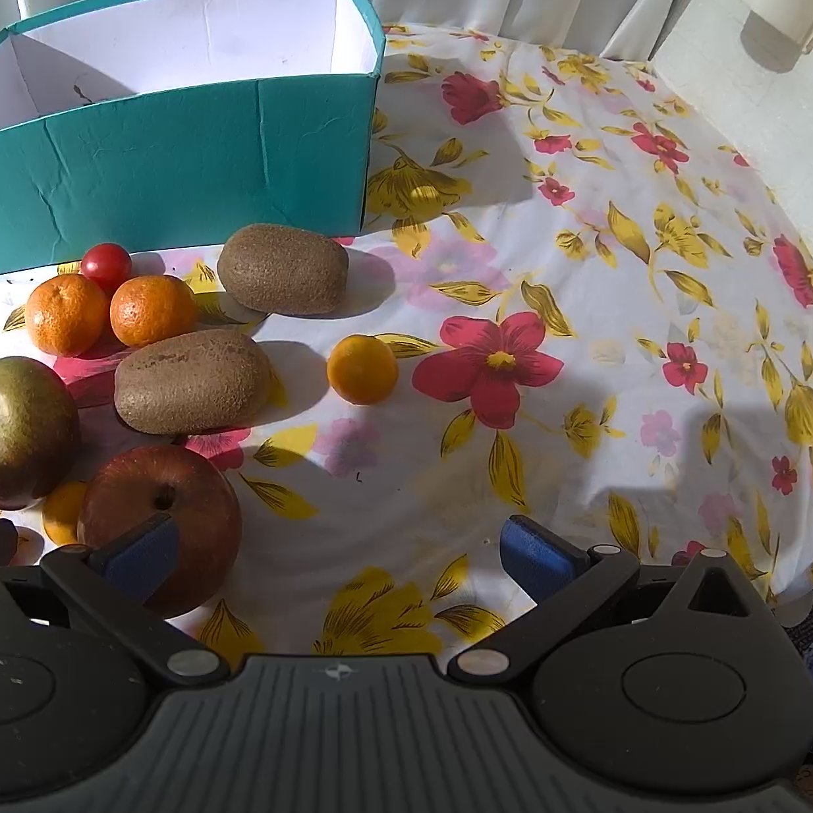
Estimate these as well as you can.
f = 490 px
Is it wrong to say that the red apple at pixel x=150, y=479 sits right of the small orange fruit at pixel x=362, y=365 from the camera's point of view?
yes
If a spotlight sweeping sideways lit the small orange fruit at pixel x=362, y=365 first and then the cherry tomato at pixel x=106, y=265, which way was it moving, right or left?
left
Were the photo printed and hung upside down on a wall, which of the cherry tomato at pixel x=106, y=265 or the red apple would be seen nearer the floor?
the cherry tomato
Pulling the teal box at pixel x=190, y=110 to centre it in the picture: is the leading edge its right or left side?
right
